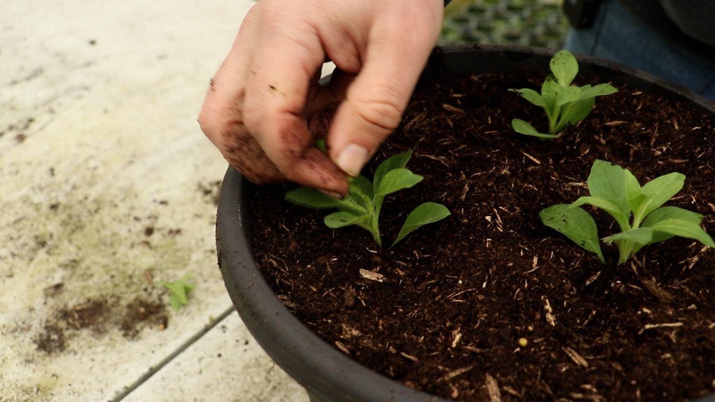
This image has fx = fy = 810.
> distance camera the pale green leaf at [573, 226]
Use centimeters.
~35.1 cm
